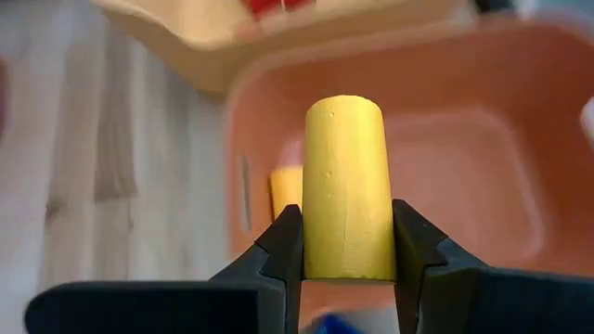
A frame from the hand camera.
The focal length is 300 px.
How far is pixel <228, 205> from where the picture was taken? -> 15.2 centimetres
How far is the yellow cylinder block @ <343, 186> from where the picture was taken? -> 9.1 centimetres
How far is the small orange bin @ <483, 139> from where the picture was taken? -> 22.0 centimetres
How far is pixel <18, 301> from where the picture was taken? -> 23.0 centimetres
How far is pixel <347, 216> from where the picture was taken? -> 8.7 centimetres
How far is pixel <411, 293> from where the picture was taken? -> 6.7 centimetres
